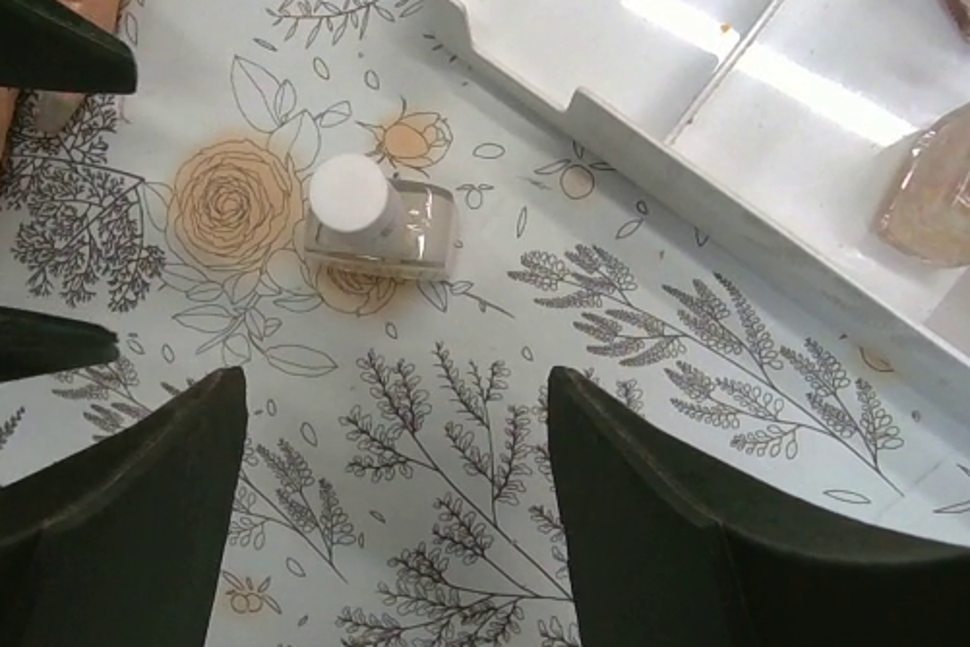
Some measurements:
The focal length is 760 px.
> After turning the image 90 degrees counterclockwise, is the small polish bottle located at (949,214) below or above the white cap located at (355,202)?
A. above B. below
A.
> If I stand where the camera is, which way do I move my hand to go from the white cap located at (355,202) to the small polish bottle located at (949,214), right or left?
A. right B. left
A.
